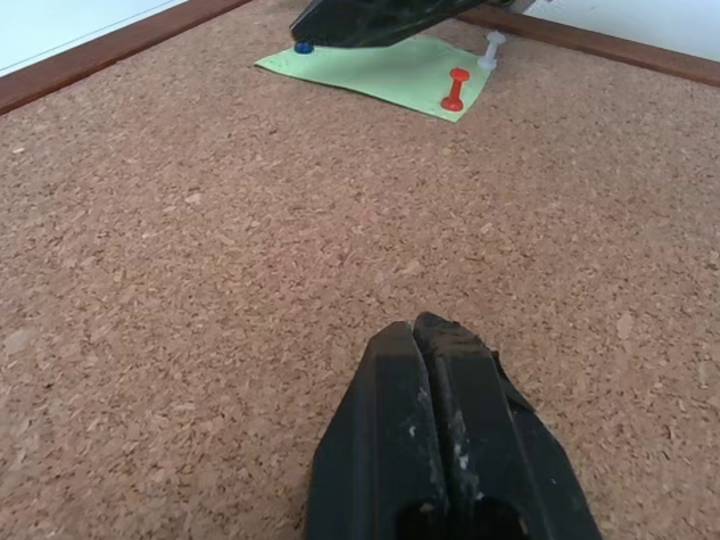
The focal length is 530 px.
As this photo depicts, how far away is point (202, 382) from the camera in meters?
0.100

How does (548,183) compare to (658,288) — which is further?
(548,183)

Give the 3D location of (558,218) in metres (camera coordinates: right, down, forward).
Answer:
(0.052, -0.014, 0.136)

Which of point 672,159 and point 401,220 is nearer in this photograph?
point 401,220

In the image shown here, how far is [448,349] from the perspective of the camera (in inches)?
3.25

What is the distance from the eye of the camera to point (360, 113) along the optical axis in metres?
0.169

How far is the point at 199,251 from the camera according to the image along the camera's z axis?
4.87 inches

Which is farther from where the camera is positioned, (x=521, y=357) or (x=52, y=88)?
(x=52, y=88)

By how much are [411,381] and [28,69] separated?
0.181 meters

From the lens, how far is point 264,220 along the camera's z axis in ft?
0.432

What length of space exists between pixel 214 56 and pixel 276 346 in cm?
13.4

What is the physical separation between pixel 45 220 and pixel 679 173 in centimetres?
17.5

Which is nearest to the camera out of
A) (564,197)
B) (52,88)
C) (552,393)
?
(552,393)

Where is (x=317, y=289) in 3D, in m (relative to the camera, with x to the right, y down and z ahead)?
(-0.009, 0.005, 0.116)

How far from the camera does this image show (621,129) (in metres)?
0.168

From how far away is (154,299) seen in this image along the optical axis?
11.4 cm

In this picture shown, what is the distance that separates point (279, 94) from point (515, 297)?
107mm

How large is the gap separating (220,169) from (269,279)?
0.045 meters

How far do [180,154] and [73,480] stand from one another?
9.4cm

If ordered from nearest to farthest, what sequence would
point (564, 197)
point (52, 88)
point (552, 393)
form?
point (552, 393) → point (564, 197) → point (52, 88)

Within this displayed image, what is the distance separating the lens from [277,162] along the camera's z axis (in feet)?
0.491

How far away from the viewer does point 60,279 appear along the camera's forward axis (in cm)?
11.7

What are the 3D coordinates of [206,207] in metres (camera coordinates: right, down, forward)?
(-0.039, -0.016, 0.135)
